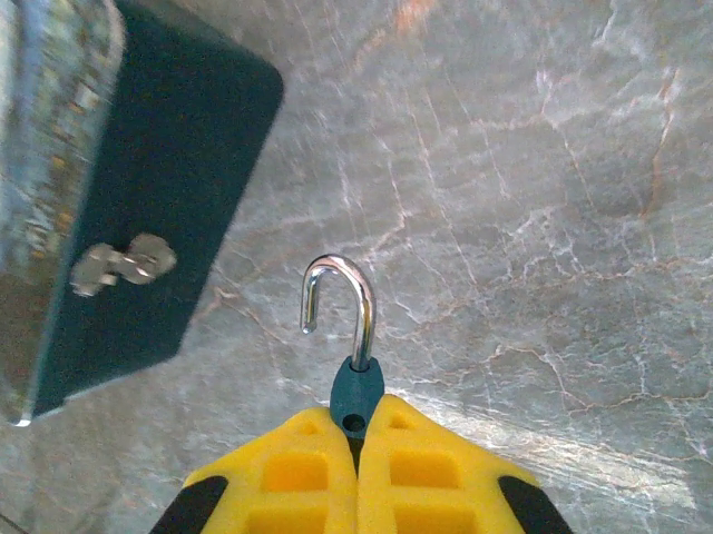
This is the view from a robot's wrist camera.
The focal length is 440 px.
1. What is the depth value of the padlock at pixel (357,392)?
92 mm from the camera.
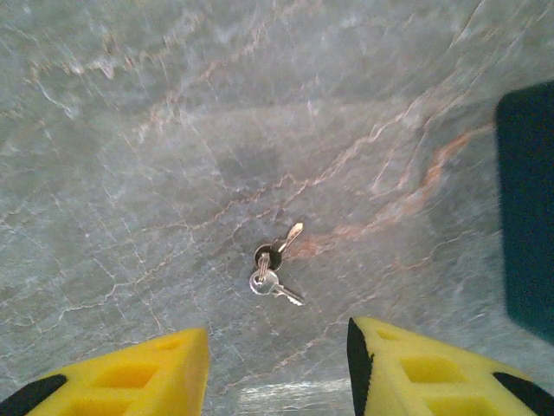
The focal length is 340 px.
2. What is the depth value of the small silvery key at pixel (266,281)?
169 mm from the camera.
